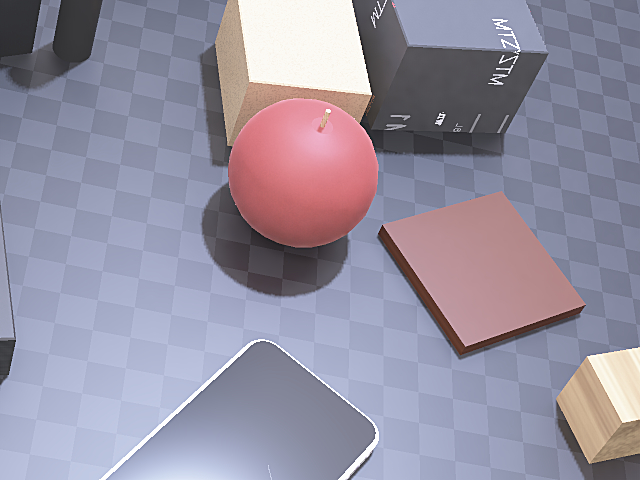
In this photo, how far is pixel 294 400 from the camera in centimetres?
63.8

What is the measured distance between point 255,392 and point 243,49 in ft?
0.605

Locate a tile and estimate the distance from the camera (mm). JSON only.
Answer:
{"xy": [481, 271], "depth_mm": 721}

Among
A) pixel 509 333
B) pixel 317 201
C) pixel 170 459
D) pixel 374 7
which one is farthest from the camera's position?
pixel 374 7

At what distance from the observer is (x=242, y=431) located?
2.034 feet

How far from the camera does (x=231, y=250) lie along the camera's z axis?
69.4 centimetres

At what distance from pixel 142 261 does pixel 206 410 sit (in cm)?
9.0

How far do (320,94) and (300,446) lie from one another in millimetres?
188

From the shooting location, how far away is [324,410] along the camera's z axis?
25.16 inches

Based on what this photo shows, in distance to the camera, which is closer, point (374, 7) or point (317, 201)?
point (317, 201)

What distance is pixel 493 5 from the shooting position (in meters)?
0.769

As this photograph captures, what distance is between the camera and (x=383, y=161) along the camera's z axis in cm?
76.2

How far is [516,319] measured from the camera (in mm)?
707

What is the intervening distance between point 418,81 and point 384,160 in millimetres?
46

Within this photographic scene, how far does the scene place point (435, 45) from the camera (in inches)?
28.89

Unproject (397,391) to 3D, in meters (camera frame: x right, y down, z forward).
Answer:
(0.036, 0.071, 0.668)

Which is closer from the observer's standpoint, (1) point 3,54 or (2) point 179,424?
(2) point 179,424

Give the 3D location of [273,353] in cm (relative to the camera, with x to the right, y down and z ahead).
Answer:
(-2.1, 5.2, 65.1)
